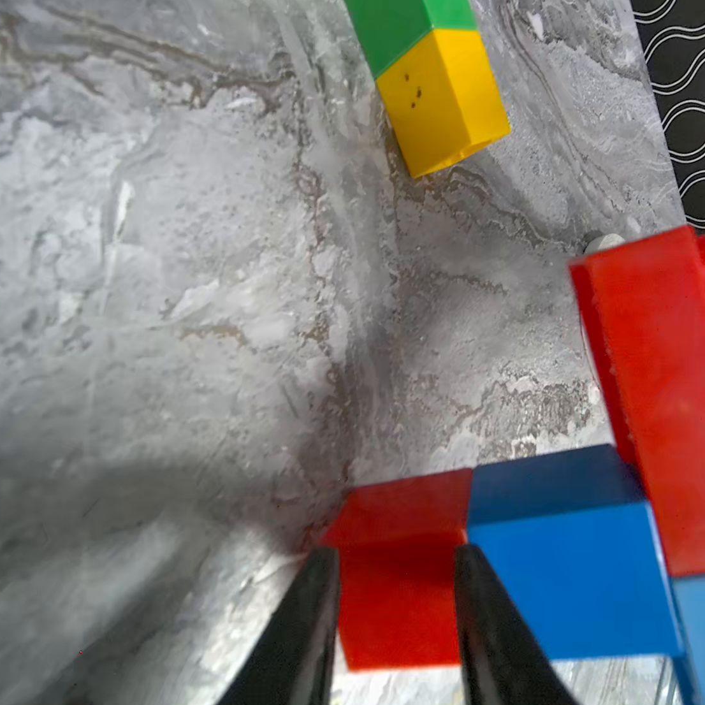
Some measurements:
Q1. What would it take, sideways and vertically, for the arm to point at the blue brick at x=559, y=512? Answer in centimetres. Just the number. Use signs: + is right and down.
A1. 3.3, -1.6

